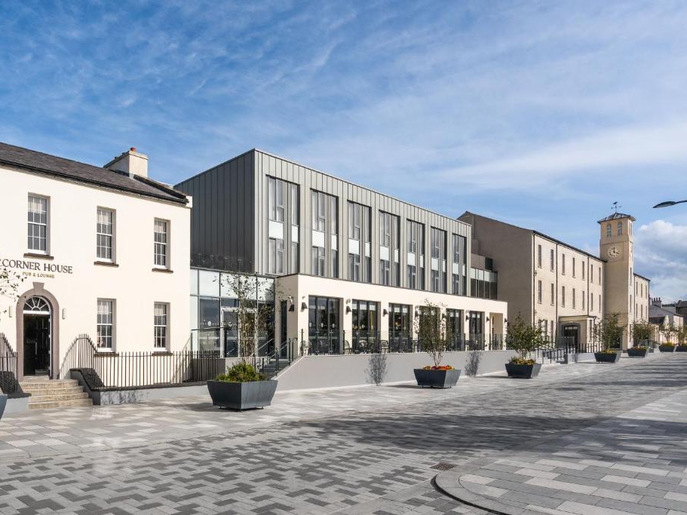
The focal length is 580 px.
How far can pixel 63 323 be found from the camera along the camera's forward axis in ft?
61.3

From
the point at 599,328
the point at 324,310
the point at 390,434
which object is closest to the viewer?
the point at 390,434

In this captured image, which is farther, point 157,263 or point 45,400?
point 157,263

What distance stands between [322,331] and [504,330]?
77.6ft

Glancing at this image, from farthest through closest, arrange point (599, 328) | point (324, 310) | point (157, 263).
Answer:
point (599, 328) → point (324, 310) → point (157, 263)

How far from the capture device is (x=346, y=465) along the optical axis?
953cm

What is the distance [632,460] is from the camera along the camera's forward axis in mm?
9585

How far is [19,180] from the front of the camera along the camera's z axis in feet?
58.9

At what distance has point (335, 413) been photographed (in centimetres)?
1591

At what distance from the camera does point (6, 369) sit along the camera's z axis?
656 inches

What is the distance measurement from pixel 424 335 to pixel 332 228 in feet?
30.9

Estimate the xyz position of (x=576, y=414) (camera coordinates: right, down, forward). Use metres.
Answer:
(6.36, 4.28, 15.91)

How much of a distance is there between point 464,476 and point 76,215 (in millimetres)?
16055

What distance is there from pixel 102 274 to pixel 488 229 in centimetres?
4081

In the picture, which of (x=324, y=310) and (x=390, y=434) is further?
(x=324, y=310)

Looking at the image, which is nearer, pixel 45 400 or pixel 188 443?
pixel 188 443

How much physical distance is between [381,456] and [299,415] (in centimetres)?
550

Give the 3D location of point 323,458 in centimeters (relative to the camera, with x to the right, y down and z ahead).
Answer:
(-34, 351, 1007)

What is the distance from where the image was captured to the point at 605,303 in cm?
7240

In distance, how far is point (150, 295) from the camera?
21439 millimetres

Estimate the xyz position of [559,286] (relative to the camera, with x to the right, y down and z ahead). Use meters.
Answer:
(21.68, 2.95, 58.36)

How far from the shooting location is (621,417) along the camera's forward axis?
1500cm

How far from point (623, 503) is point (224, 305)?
19734mm
